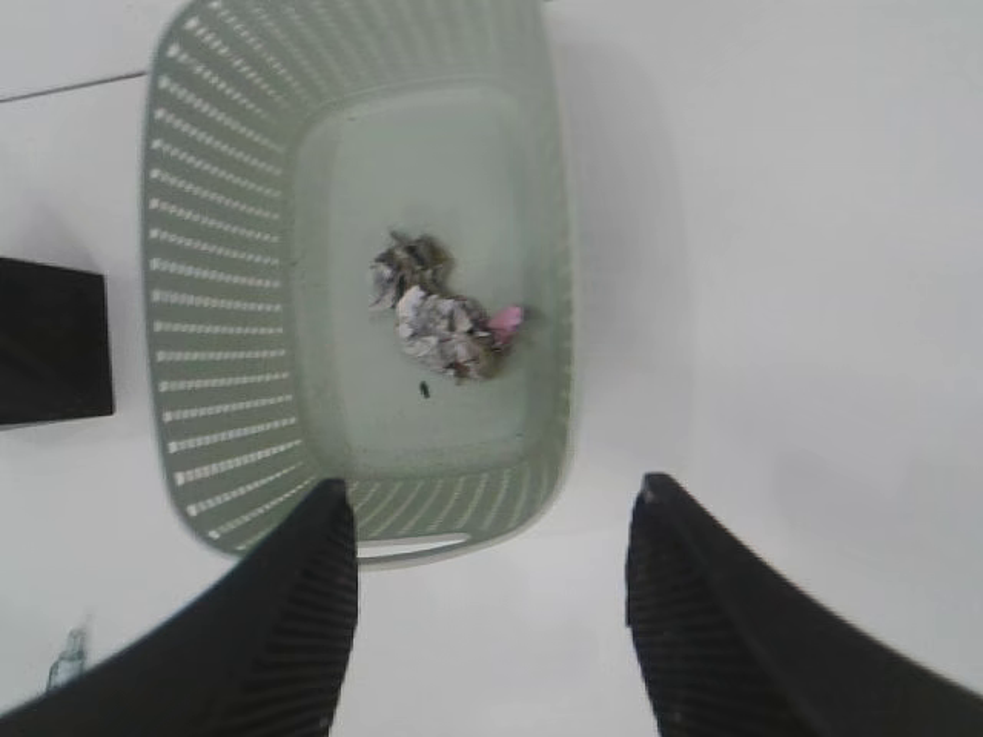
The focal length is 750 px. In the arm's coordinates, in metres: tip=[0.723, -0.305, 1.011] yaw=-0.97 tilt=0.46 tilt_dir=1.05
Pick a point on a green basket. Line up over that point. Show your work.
Green basket: at (315, 126)
Spot straight below the gripper: (562, 408)
Offset right in the image ≈ -0.126 m
Offset up in the image ≈ 0.123 m
Image right, in the arm's axes = (cos(yaw), sin(yaw)) = (cos(-0.97), sin(-0.97)) = (0.565, -0.825)
Image up, in the arm's axes = (-sin(yaw), cos(yaw)) = (0.825, 0.565)
Move = offset right * image right + offset up * image up = -0.126 * (0.565, -0.825) + 0.123 * (0.825, 0.565) = (0.030, 0.173) m
Goal = tip + move = (0.723, -0.305) + (0.030, 0.173) = (0.753, -0.132) m
Length of the move = sqrt(0.030^2 + 0.173^2) = 0.176 m
Lined up before moving (within 0.02 m)? 0.176 >= 0.02, so no
